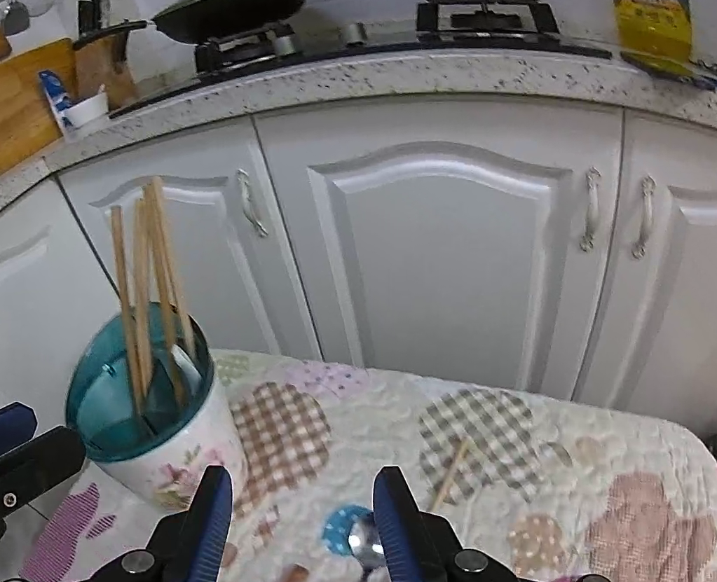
distance from the surface at (458,48) to the surface at (277,382) is roughly 0.422 m
The surface at (482,276) lies at a distance from the surface at (360,269) of about 0.173 m.
Looking through the camera, the surface at (458,48) is about 0.432 m away.
The surface at (310,417) appears at a camera distance of 0.367 m.
From the camera, the surface at (482,276) is more distant than the surface at (277,382) by 0.158 m.
Comparing how far the surface at (445,474) and the surface at (312,38) are from the camera, the farther is the surface at (312,38).
